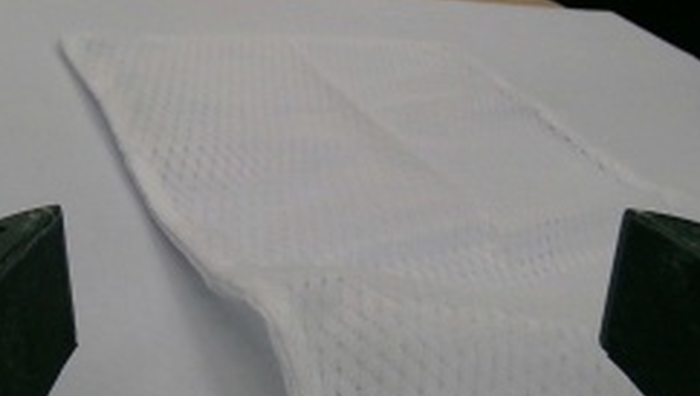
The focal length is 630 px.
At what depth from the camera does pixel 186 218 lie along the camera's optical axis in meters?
0.250

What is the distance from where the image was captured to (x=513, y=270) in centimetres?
28.5

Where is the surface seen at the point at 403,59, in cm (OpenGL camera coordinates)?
(3.6, 9.7, -45.5)

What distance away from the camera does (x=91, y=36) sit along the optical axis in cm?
35.6

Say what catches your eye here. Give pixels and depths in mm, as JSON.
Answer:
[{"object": "bag", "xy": [415, 258], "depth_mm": 272}]

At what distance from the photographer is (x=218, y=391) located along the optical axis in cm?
19.1

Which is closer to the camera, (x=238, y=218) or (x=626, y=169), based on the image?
(x=238, y=218)

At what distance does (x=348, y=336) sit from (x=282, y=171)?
0.102m

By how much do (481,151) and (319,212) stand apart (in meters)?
0.131

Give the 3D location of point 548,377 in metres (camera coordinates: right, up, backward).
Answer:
(0.071, -0.065, -0.234)

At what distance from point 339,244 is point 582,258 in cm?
12.0

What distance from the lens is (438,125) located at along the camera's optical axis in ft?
1.256

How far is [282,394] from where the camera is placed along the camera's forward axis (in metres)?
0.196

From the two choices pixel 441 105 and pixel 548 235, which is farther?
pixel 441 105

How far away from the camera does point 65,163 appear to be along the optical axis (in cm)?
25.8

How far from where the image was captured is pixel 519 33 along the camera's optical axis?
584 millimetres

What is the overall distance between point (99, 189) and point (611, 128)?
0.350 metres

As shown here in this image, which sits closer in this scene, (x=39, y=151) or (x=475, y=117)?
(x=39, y=151)
